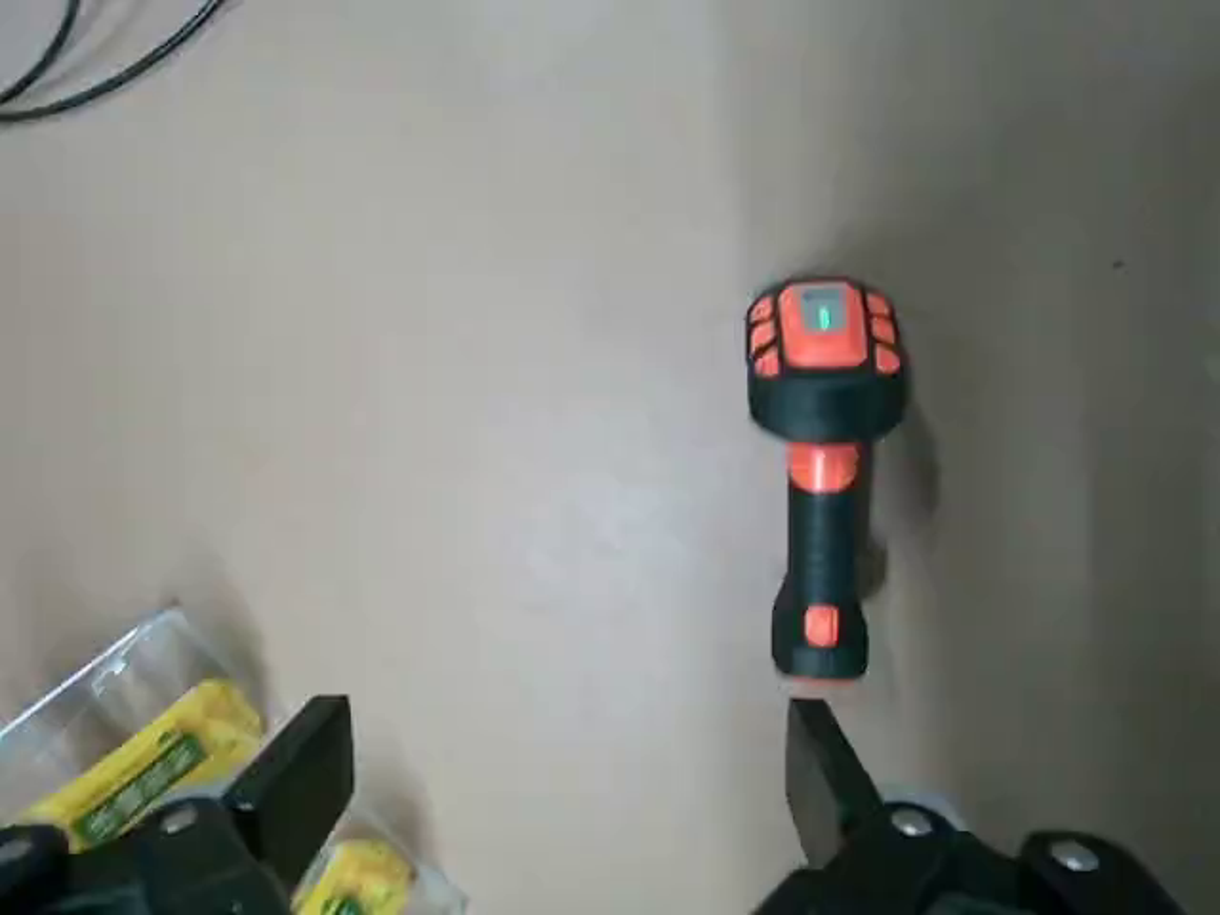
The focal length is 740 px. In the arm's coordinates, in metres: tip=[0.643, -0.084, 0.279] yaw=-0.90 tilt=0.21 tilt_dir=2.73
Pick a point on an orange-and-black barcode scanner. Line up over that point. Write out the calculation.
Orange-and-black barcode scanner: at (824, 344)
Going straight down, the gripper lands at: (699, 449)
Gap right in the picture ≈ 0.060 m
Gap up in the picture ≈ 0.064 m
Picture right, in the arm's axes = (cos(yaw), sin(yaw)) = (cos(-0.90), sin(-0.90)) = (0.622, -0.783)
Picture up, in the arm's axes = (-sin(yaw), cos(yaw)) = (0.783, 0.622)
Move = gap right × picture right + gap up × picture up = 0.060 × (0.622, -0.783) + 0.064 × (0.783, 0.622) = (0.087, -0.007) m
Goal = tip + move = (0.643, -0.084) + (0.087, -0.007) = (0.730, -0.091) m
Length of the move = √(0.087² + (-0.007)²) = 0.087 m
Lined up before moving (within 0.02 m)? 0.087 ≥ 0.02, so no
